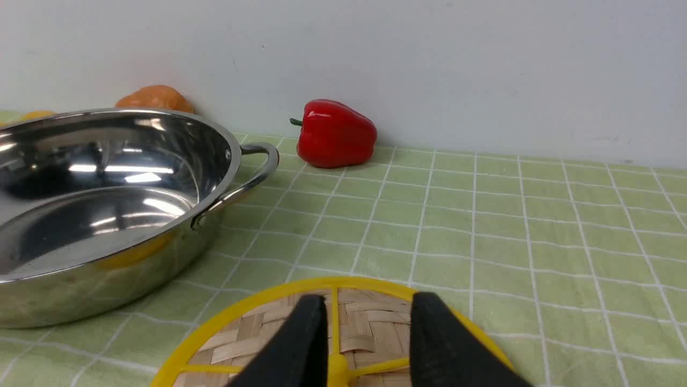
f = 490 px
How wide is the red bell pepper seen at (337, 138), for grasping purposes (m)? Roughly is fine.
0.08 meters.
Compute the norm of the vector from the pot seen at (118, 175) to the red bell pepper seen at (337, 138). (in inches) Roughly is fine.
9 inches.
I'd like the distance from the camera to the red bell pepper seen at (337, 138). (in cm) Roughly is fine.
51 centimeters.
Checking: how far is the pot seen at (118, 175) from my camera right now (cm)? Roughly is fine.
49 centimeters.
